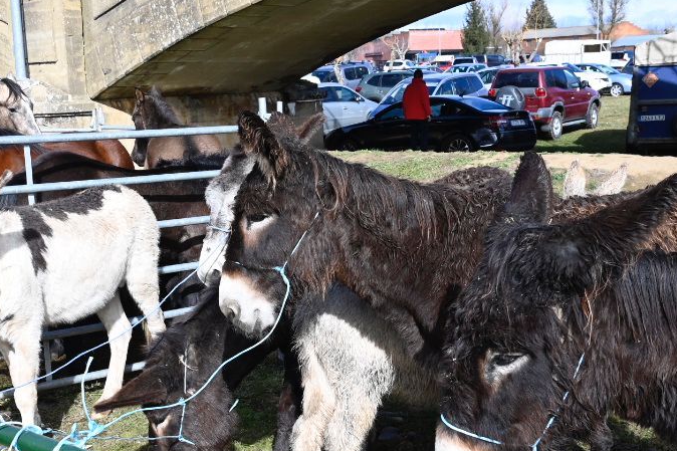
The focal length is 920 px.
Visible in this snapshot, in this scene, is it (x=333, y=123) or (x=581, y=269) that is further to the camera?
(x=333, y=123)

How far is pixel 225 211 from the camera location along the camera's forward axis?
4661 mm

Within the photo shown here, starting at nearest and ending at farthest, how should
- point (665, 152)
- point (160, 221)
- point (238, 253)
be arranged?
point (238, 253), point (160, 221), point (665, 152)

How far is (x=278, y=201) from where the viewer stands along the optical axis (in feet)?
13.2

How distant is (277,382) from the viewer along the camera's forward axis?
7139 mm

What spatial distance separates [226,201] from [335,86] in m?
23.1

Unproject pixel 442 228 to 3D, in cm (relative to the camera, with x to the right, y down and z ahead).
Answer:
(47, 2, 421)

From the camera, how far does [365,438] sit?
15.0 feet

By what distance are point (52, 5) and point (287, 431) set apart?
15.9m

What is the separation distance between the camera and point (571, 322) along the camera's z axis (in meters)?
2.84

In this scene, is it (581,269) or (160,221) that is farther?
(160,221)

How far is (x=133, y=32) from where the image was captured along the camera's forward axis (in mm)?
18304

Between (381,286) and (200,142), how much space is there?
20.8 feet

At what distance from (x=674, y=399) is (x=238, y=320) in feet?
6.28

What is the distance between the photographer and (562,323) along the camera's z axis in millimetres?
2830

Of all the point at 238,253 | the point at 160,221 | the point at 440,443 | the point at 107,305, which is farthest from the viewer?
the point at 160,221

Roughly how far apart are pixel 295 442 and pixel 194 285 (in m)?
2.96

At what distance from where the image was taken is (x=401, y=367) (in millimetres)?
4508

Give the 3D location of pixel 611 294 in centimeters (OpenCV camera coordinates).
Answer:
(85, 22, 288)

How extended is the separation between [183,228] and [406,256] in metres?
3.81

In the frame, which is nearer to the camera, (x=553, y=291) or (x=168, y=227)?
(x=553, y=291)

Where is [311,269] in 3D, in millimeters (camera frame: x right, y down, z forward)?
(-119, 199, 4018)

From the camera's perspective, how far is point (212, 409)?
461cm
